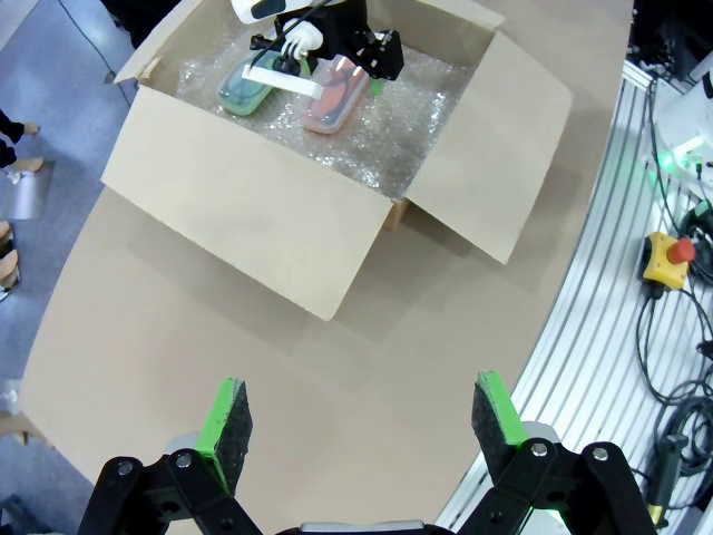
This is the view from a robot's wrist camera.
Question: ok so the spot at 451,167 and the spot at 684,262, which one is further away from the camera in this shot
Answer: the spot at 684,262

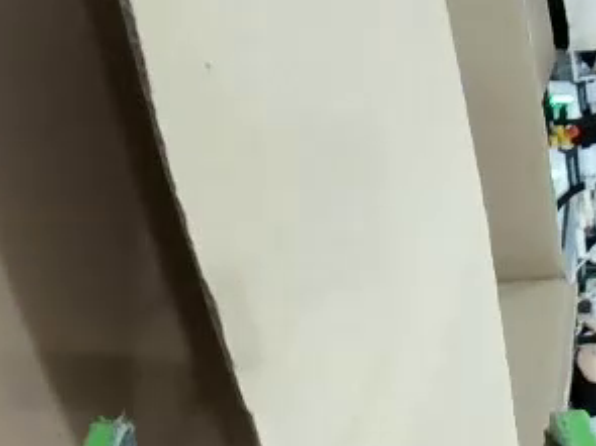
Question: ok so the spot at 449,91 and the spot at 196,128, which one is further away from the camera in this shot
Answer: the spot at 449,91

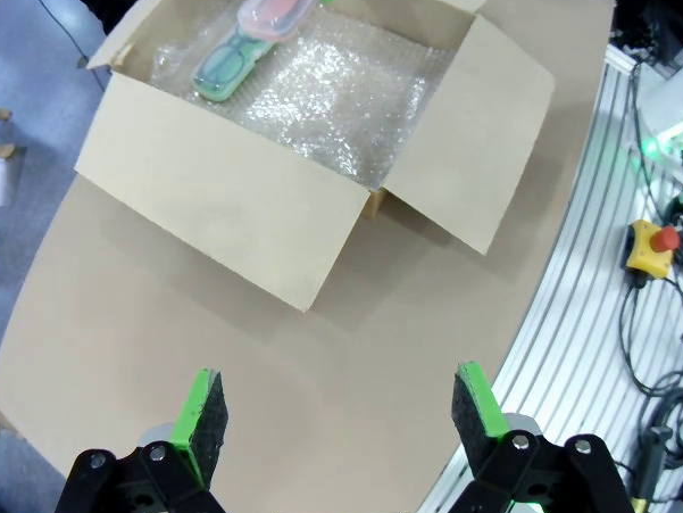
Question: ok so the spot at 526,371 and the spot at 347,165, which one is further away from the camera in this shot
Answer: the spot at 526,371

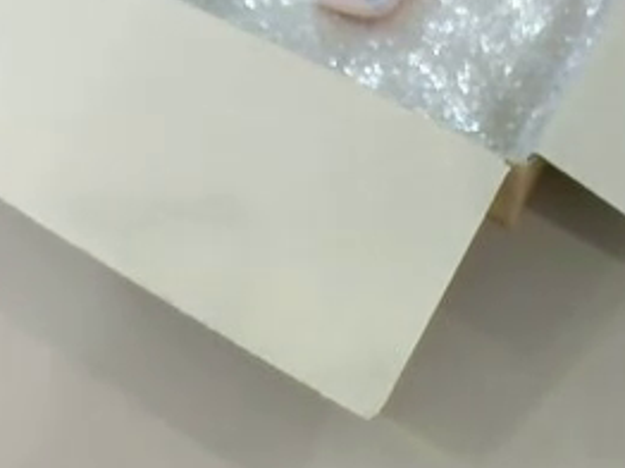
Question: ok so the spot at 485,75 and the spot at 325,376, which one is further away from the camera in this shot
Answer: the spot at 485,75

